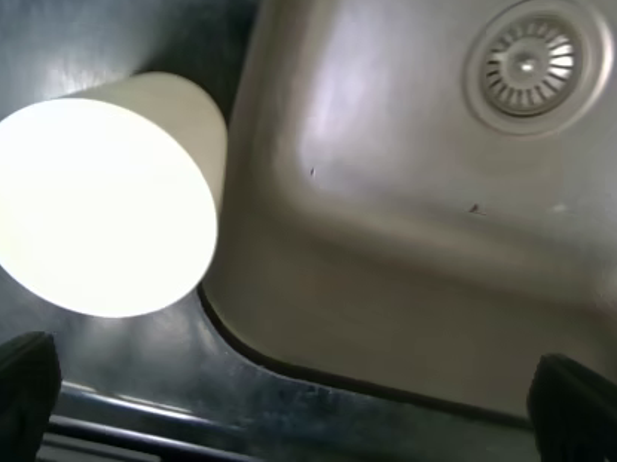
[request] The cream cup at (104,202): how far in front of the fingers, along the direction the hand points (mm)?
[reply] Approximately 51 mm.
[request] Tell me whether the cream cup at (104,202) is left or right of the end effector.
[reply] Going by the photo, left.
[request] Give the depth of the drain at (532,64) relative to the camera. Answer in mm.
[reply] Around 221 mm.
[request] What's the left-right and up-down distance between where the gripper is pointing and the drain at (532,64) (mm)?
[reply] Translate 106 mm to the right and 26 mm up.
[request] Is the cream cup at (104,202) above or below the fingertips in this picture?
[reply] The cream cup at (104,202) appears above the fingertips in the picture.
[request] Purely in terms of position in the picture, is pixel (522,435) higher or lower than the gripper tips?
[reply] Pixel (522,435) is lower in the picture.
